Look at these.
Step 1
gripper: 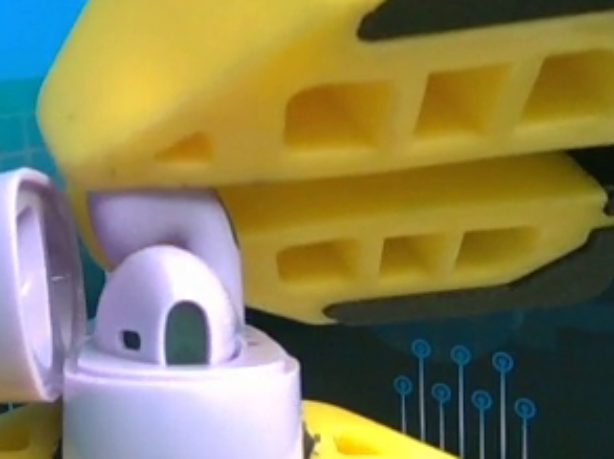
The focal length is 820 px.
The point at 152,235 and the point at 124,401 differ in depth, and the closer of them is the point at 124,401.
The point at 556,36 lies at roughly 7.4cm from the camera.
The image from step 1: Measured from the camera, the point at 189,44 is 7.5cm away.
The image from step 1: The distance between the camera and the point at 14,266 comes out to 6.9cm.
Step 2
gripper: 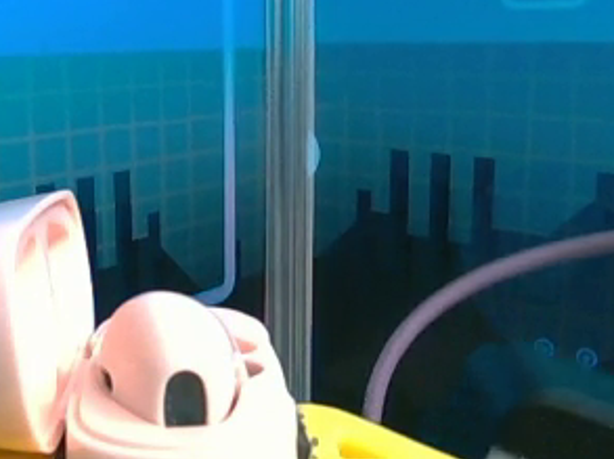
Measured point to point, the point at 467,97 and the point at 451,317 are 21.6cm apart.
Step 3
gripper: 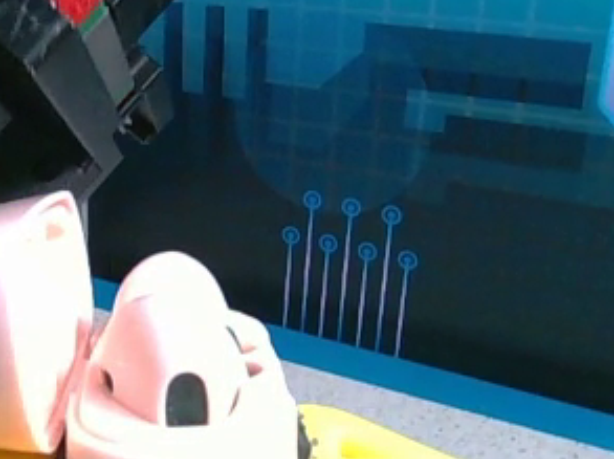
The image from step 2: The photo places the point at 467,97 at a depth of 78.8cm.
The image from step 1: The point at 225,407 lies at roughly 6.3cm from the camera.
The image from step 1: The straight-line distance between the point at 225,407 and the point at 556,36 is 4.3cm.
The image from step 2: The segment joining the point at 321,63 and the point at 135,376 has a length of 81.3cm.
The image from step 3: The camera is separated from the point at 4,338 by 6.6cm.
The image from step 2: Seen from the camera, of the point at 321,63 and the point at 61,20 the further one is the point at 321,63.
